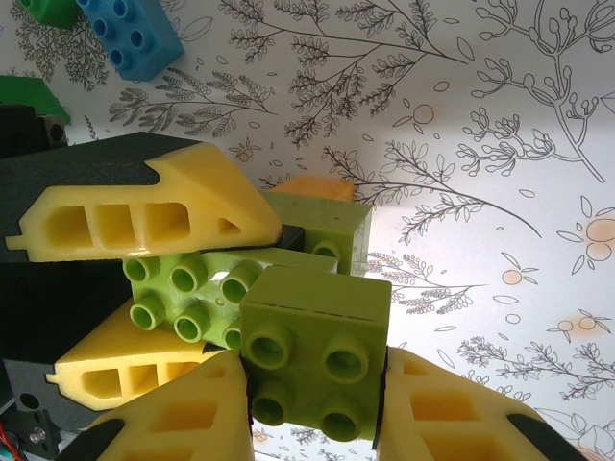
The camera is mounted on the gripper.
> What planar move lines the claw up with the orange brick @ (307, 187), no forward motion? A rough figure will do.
2 millimetres left, 12 millimetres up
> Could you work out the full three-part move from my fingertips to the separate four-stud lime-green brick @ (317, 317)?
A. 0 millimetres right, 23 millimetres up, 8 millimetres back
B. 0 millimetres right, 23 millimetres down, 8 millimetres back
A
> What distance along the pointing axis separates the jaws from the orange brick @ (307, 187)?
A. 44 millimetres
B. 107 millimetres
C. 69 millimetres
B
